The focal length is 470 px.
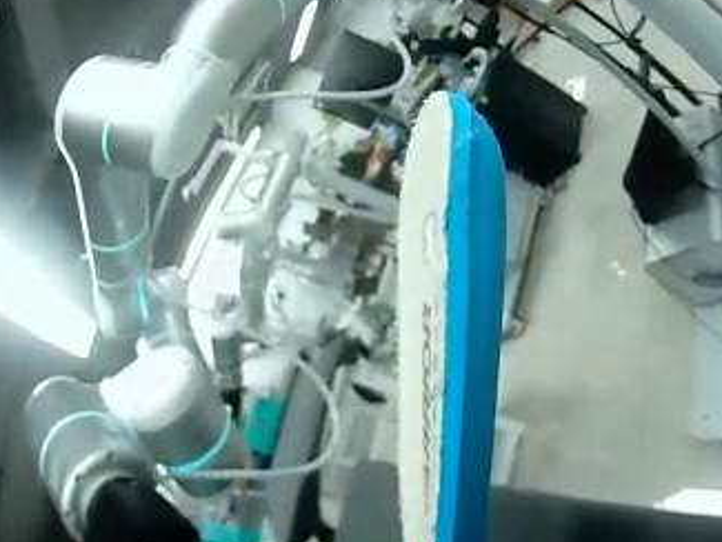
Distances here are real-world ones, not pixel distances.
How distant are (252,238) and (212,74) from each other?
1.042 metres

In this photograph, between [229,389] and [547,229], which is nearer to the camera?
[229,389]

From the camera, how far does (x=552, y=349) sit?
1.602 m

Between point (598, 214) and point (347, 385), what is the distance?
3.784 ft

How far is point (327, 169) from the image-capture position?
2202 millimetres

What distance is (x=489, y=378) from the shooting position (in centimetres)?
7.6

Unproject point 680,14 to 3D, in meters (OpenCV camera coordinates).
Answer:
(0.439, -0.437, 0.522)

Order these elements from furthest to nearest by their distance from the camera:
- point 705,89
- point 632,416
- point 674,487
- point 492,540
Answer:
point 705,89
point 632,416
point 674,487
point 492,540

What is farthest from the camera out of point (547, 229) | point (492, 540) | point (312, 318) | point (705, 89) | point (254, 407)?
point (312, 318)

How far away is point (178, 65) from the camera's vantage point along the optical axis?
1.490ft

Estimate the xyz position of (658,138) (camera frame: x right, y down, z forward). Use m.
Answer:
(0.579, -0.310, 0.804)

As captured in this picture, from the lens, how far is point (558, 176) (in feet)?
6.943

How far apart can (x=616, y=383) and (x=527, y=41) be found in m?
3.384

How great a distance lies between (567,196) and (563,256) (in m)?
0.343

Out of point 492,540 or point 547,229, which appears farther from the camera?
point 547,229

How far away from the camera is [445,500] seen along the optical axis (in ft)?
0.244

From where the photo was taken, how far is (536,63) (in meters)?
3.194

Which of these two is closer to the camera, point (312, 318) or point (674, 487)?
point (674, 487)

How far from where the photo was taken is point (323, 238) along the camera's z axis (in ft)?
13.087

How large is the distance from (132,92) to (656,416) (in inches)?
50.08

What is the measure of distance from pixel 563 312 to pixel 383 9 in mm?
5169

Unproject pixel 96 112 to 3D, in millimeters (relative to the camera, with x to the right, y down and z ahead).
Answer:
(-294, -191, 440)

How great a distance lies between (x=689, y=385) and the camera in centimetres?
92.7
